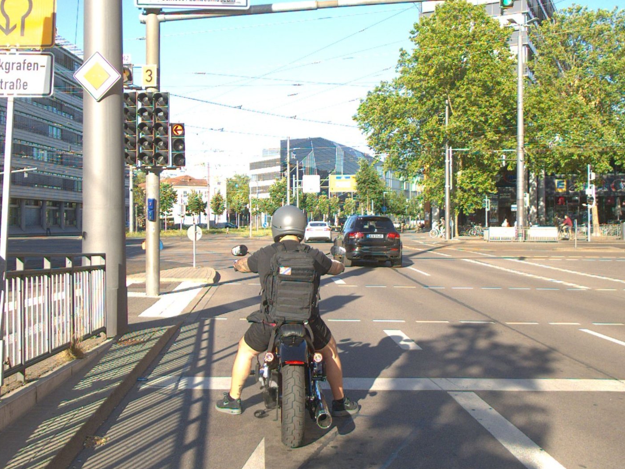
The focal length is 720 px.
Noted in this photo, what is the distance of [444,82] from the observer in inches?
2497

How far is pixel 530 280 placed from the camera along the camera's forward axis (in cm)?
1928

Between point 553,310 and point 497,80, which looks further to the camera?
point 497,80

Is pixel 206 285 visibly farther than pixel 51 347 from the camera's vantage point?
Yes

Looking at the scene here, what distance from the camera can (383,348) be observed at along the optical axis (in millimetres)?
8750

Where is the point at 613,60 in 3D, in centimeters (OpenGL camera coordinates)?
(2507, 1388, -6049)

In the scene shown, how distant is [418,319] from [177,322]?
12.3 feet

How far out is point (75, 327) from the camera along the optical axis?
683cm

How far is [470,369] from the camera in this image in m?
7.58

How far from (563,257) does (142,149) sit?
20.8 m

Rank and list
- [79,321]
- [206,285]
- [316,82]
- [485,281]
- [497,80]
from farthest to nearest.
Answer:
[497,80] → [316,82] → [485,281] → [206,285] → [79,321]

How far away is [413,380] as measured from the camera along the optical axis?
23.2ft

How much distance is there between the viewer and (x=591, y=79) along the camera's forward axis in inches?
2450

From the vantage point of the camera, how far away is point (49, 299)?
238 inches

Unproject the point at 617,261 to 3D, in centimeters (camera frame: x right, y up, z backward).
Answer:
(1160, -96, -2774)

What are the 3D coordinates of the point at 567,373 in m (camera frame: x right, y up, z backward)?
(3.08, -1.60, -8.84)

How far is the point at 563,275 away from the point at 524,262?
599cm

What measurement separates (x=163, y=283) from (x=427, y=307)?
257 inches

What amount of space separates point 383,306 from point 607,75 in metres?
55.6

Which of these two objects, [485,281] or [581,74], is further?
[581,74]

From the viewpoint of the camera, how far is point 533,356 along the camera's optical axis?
8.46 meters

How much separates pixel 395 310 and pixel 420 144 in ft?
179

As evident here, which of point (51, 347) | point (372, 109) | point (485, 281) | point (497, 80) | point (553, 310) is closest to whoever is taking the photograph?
point (51, 347)
